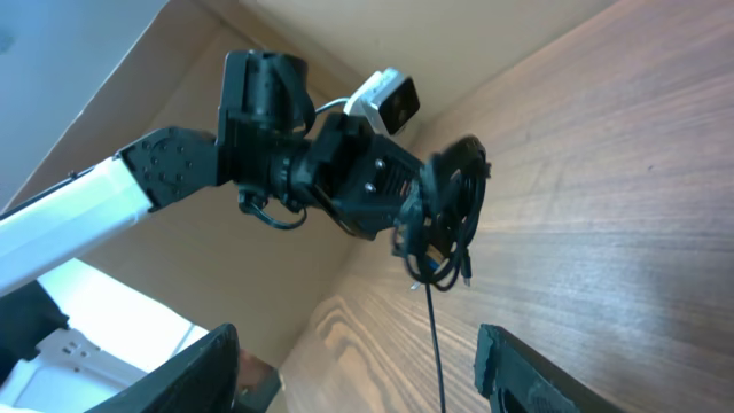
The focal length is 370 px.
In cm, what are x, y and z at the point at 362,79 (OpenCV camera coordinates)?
(-0.1, -35.0, 103.2)

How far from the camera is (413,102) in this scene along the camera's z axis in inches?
12.67

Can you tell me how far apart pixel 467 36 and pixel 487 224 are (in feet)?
1.429

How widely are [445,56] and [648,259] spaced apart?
2.122ft

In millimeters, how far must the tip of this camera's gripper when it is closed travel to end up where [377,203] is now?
172

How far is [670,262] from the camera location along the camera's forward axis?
258mm

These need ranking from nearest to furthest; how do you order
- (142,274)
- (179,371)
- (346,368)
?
(179,371)
(346,368)
(142,274)

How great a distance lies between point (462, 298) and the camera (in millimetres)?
443

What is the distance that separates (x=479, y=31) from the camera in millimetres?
707

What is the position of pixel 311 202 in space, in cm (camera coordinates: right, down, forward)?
(-4.0, -0.2, 28.6)

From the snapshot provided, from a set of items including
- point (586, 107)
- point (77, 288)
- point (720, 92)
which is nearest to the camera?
point (720, 92)

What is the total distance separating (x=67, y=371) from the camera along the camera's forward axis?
33.3cm

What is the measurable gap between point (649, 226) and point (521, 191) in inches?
7.17

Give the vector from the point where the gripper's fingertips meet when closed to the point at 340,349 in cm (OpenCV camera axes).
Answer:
(-4.2, 22.6, 58.0)

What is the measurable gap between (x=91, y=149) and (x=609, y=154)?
1.070 meters

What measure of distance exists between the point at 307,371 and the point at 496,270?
1.642 ft

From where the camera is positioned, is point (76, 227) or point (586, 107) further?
point (586, 107)

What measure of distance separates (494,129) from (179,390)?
644 mm

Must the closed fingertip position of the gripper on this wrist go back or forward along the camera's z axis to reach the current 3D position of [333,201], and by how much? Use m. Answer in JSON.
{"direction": "forward", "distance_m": 0.173}

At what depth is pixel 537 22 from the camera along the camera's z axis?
0.632m

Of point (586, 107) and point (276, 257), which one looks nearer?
point (586, 107)

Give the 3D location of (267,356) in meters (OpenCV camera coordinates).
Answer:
(-0.239, 0.377, 0.928)

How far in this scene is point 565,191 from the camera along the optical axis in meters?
0.392

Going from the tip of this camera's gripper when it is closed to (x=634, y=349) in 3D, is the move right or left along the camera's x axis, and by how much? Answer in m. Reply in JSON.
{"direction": "right", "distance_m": 0.181}

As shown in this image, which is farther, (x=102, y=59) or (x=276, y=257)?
(x=102, y=59)

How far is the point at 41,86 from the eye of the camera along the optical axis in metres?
1.988

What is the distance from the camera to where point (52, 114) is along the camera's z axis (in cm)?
198.9
